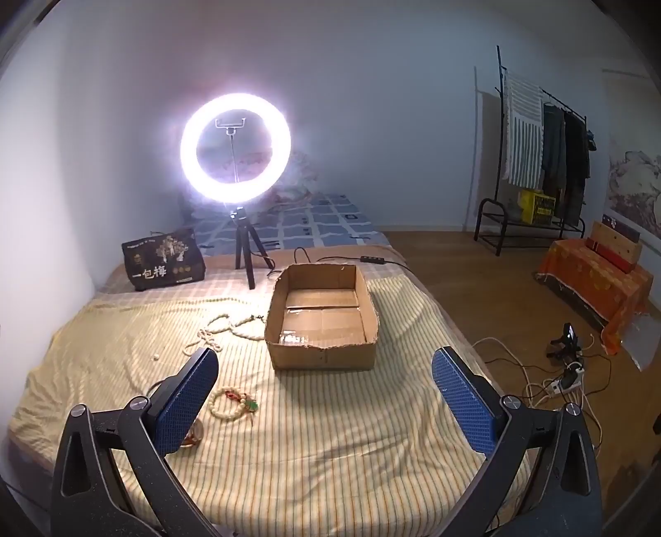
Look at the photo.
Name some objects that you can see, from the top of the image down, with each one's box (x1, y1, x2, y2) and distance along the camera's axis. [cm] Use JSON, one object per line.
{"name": "black clothes rack", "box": [473, 46, 587, 256], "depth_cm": 152.4}
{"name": "ring light", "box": [180, 93, 291, 203], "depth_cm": 49.5}
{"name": "black printed bag", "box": [122, 228, 206, 291], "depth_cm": 60.6}
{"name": "cardboard box", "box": [265, 264, 378, 370], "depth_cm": 50.3}

